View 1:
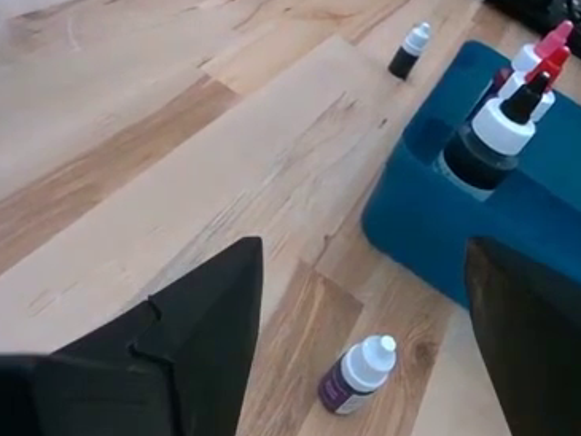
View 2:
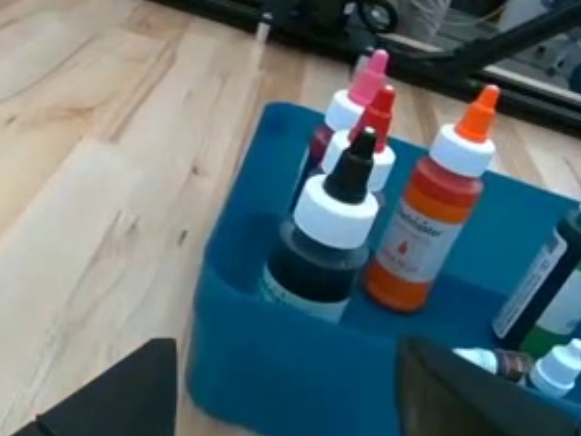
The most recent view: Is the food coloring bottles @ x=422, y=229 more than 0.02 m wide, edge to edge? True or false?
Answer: True
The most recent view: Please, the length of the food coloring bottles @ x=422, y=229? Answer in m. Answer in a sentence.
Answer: Physically, the food coloring bottles @ x=422, y=229 is about 0.122 m in length.
